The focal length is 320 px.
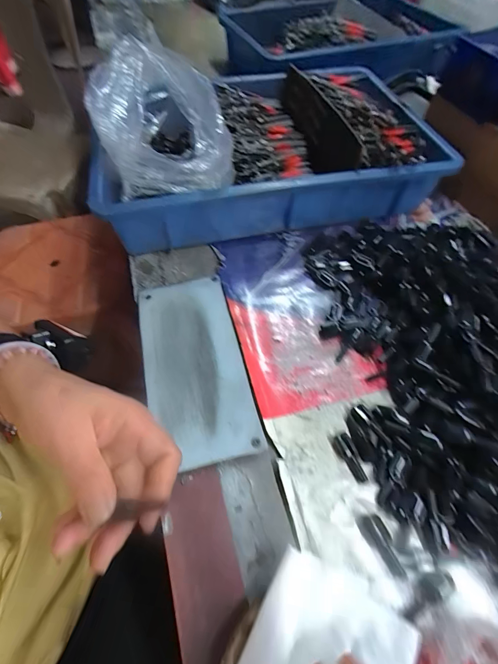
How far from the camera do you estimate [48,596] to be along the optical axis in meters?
0.259

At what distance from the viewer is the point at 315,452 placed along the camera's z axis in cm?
27.7

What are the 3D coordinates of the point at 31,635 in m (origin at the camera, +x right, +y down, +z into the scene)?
(-0.167, 0.233, 0.243)

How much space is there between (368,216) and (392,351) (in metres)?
0.205

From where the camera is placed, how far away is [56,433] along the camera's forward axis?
194 millimetres

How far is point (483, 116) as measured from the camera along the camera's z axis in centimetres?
44.8

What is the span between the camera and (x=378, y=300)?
35.0 cm

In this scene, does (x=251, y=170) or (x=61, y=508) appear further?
(x=251, y=170)

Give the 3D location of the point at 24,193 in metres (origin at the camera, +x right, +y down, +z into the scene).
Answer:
(-0.595, -0.367, 0.841)

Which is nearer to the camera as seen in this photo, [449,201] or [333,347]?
[333,347]

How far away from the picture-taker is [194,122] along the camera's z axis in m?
0.425

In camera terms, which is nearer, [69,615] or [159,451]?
[159,451]

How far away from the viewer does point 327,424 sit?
289 mm

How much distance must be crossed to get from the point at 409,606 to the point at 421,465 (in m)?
0.095

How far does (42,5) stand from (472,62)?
1165 millimetres

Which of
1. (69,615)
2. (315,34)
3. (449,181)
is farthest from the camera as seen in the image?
(315,34)

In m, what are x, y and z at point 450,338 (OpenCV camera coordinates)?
(0.187, 0.006, 0.294)

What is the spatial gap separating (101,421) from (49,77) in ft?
4.399

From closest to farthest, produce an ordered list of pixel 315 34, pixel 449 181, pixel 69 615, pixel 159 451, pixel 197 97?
1. pixel 159 451
2. pixel 69 615
3. pixel 197 97
4. pixel 449 181
5. pixel 315 34

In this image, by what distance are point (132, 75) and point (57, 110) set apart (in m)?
1.007

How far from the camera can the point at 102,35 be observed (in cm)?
82.6

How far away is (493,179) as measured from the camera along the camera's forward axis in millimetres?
434

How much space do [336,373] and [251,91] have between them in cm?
46.4
